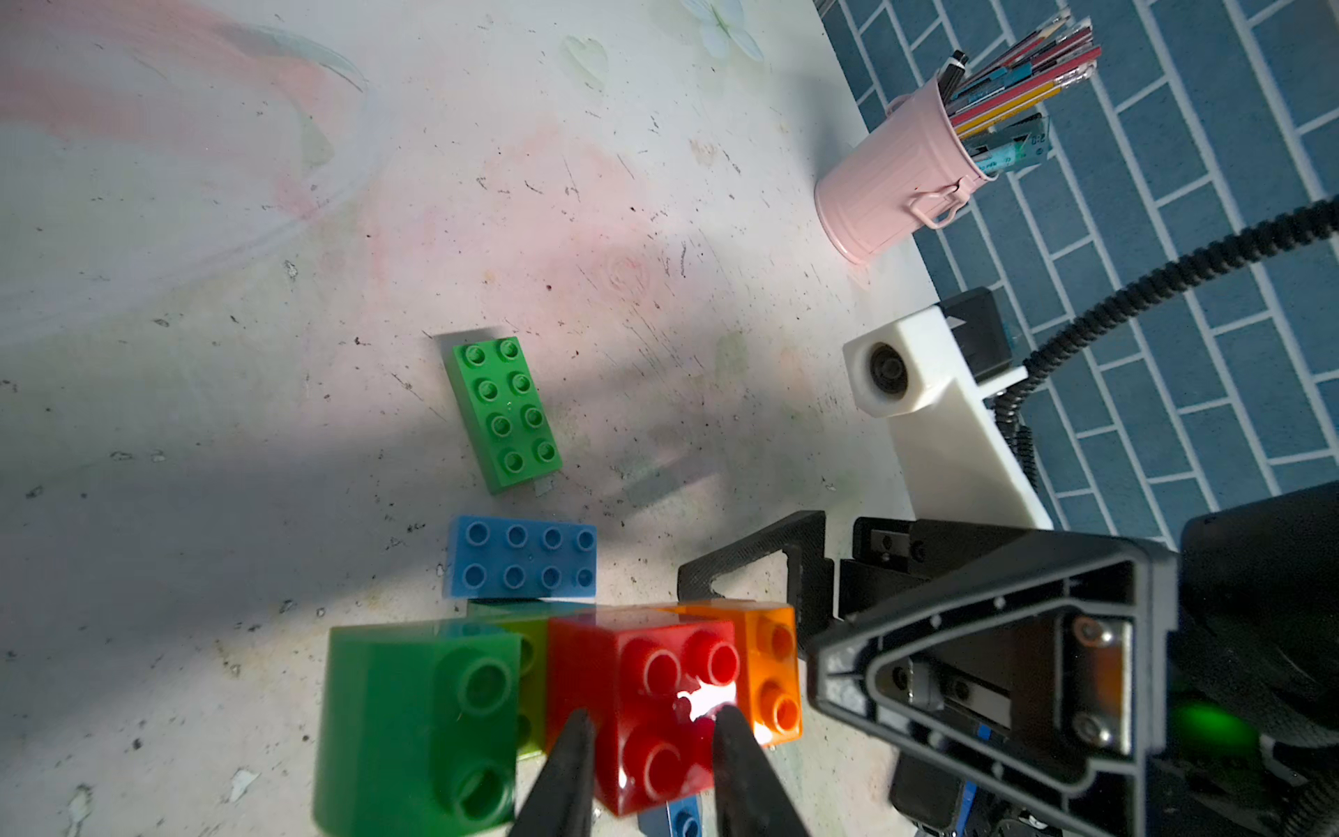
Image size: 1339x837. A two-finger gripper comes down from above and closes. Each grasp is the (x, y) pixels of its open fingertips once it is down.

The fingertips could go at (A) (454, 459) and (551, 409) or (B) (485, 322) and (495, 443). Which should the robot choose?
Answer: A

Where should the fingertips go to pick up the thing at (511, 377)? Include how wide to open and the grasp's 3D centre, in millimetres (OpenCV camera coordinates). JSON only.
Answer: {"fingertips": [[443, 432], [550, 405]], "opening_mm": 54, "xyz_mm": [-74, -14, 227]}

